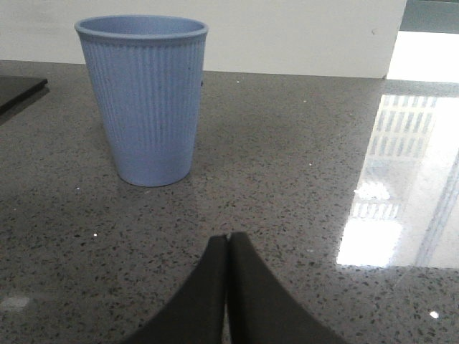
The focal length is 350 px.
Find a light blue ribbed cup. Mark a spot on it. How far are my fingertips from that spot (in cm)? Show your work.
Where the fingertips would meet: pixel (234, 259), depth ≈ 11.7 cm
Light blue ribbed cup: pixel (144, 59), depth ≈ 19.5 cm
Ahead = object depth − fingertip depth = 19.5 − 11.7 = 7.8 cm
Right of the fingertips ≈ -4.9 cm
Down from the fingertips ≈ -9.0 cm
Total distance = √(ahead² + right² + down²) = √(7.8² + (-4.9)² + (-9.0)²) = 12.9 cm
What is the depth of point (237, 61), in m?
0.530
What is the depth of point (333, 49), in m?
0.516
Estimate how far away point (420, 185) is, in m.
0.278
